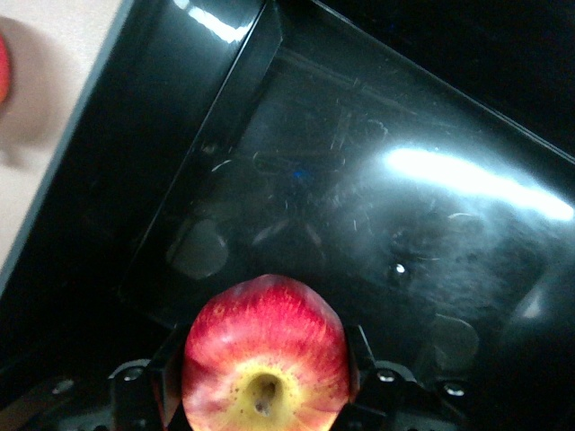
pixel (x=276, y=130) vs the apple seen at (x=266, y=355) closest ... the apple seen at (x=266, y=355)
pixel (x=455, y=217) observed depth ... 21cm
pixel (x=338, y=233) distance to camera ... 21cm
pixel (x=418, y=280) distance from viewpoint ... 22cm
